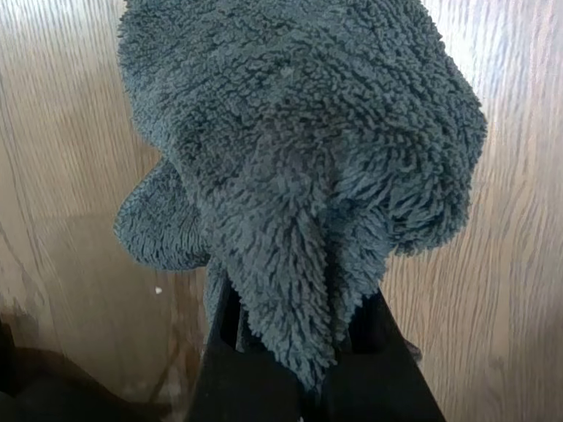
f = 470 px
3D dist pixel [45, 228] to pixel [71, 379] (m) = 0.196
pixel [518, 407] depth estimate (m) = 0.604
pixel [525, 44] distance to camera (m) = 0.485
